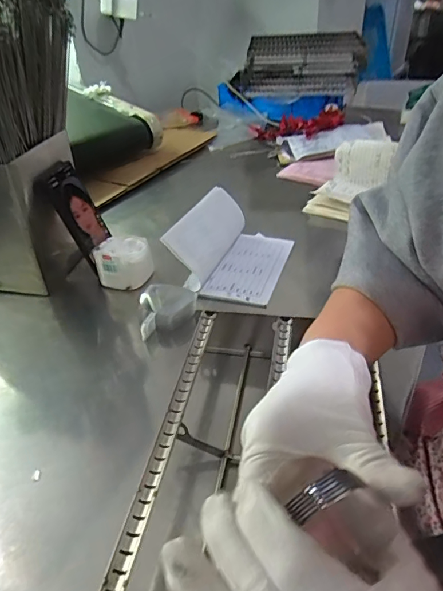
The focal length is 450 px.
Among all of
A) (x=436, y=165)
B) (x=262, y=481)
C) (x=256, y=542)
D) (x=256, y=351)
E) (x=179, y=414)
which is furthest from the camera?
(x=256, y=351)

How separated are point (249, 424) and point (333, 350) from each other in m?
0.074

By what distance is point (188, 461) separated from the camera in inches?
17.39

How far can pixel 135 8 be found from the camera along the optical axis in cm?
129.6

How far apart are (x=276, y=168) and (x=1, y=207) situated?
2.251ft

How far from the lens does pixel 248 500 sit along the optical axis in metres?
0.206

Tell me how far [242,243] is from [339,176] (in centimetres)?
30.6

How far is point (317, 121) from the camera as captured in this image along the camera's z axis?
1.135 metres

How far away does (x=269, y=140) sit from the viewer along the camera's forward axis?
47.39 inches

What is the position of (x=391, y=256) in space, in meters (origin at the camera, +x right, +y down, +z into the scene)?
(0.138, -0.032, 0.362)

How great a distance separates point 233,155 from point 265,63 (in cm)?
37.9

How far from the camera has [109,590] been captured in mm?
286

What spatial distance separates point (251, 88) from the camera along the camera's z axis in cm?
130.5

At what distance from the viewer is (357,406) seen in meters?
0.250

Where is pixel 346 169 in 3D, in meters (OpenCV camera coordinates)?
(0.249, -0.250, 0.891)

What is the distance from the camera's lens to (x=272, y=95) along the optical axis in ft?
4.164

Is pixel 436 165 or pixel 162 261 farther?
pixel 162 261

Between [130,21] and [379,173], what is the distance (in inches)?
36.94

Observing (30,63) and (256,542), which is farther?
(30,63)

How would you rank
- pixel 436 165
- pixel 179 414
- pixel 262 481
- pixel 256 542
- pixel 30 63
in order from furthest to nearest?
pixel 30 63 → pixel 179 414 → pixel 436 165 → pixel 262 481 → pixel 256 542

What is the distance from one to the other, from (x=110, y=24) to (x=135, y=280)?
100.7 cm

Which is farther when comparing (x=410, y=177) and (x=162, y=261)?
(x=162, y=261)

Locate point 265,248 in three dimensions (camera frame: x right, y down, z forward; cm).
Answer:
(7.1, -7.6, 72.7)
